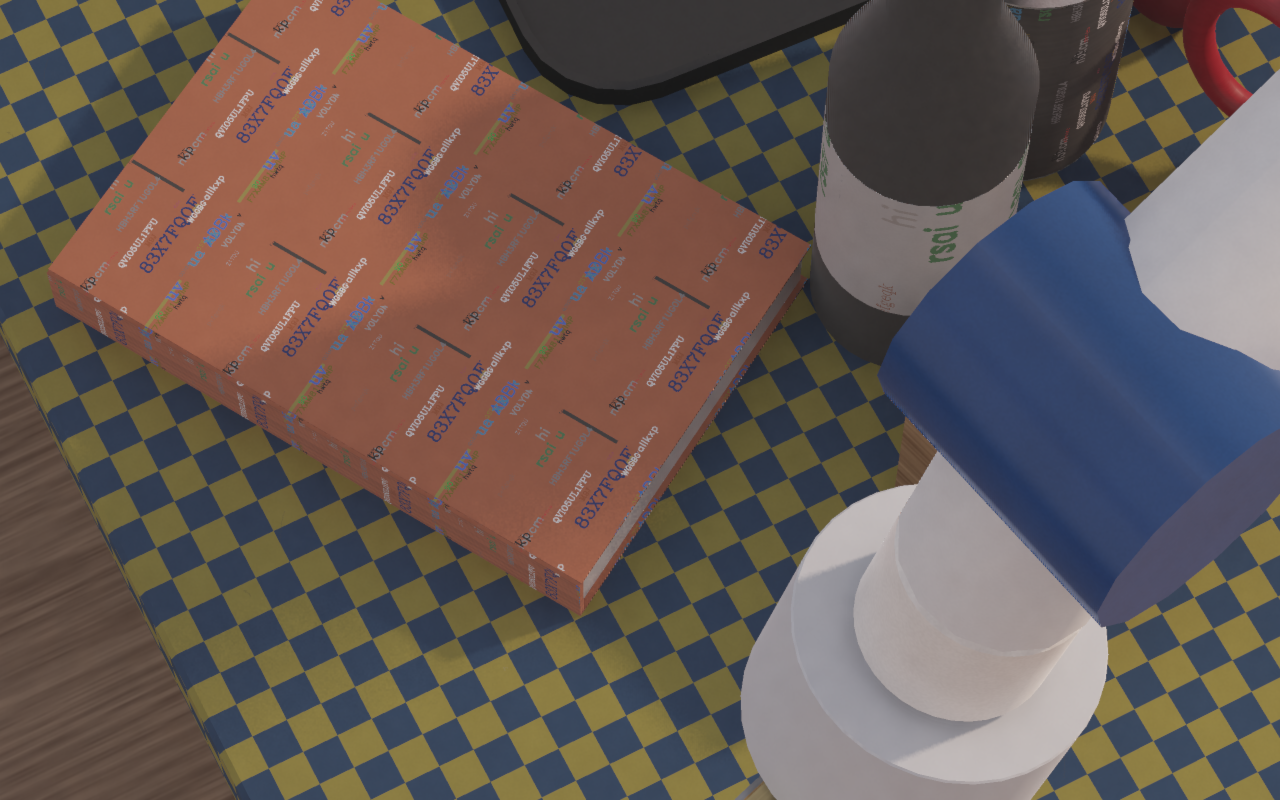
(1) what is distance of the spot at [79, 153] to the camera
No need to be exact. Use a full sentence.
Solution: The z-distance from the camera to the spot at [79, 153] is 139 cm.
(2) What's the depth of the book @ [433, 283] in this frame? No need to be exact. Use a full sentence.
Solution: Along the camera's viewing axis, the book @ [433, 283] is 135 cm out.
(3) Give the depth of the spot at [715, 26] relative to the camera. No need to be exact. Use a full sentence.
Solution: The picture puts the spot at [715, 26] at a depth of 141 cm.
